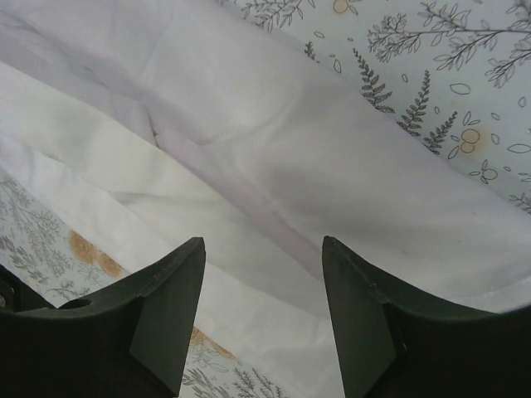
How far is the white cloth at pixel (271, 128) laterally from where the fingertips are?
right by 5 mm

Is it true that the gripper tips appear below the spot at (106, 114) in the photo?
yes

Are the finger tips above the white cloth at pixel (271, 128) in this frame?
no

